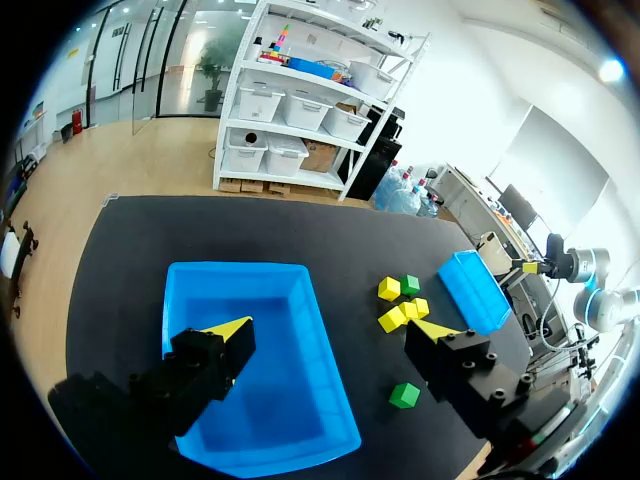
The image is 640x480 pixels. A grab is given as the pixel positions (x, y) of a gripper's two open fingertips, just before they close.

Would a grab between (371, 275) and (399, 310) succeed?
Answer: No

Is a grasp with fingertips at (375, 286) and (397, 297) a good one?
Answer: Yes

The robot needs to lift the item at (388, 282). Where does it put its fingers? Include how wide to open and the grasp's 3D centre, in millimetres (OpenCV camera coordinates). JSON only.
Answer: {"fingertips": [[380, 273], [381, 307]], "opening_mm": 75, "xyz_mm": [96, 84, 375]}

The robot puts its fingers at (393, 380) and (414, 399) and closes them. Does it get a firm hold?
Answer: Yes

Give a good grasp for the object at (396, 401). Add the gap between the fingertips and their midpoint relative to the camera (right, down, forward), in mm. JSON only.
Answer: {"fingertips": [[387, 412], [411, 382]], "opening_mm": 68, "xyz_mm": [107, 229, 242]}

